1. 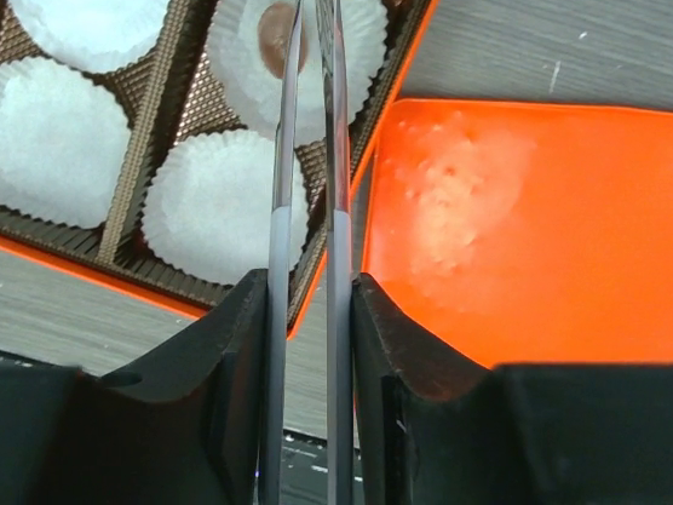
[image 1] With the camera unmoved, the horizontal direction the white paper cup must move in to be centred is right.
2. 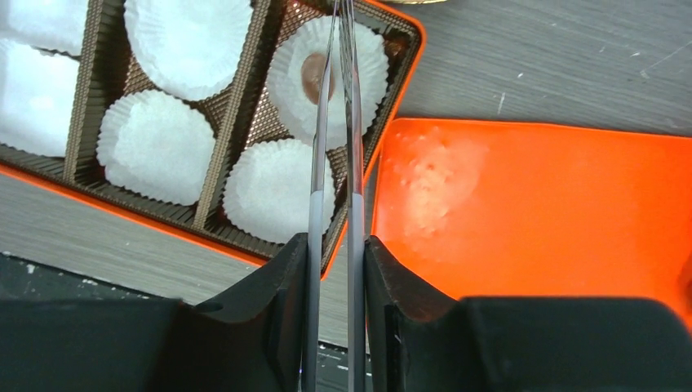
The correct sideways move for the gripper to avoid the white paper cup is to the right.
